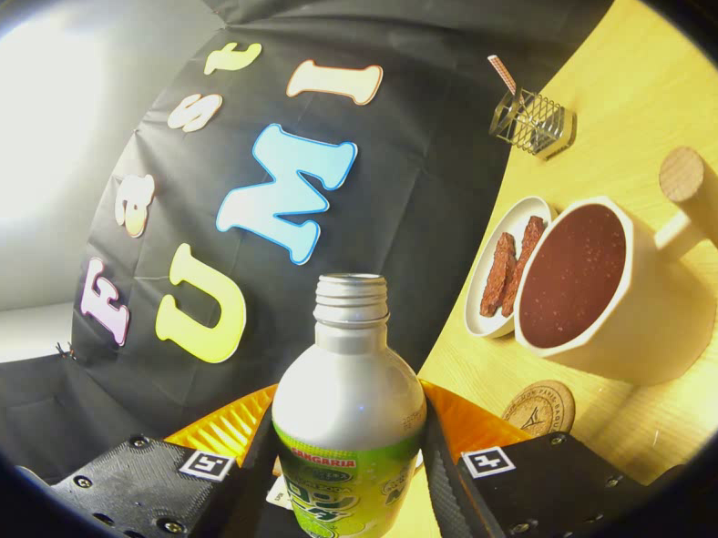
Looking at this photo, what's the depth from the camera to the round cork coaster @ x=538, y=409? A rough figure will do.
Close to 17 centimeters.
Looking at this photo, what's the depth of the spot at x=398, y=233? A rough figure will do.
Close to 63 centimeters.
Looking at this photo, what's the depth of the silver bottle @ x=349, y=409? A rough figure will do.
Close to 9 centimeters.
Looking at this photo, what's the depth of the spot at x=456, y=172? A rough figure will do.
Close to 61 centimeters.
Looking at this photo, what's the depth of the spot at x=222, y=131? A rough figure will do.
Close to 72 centimeters.
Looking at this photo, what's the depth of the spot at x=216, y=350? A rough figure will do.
Close to 68 centimeters.
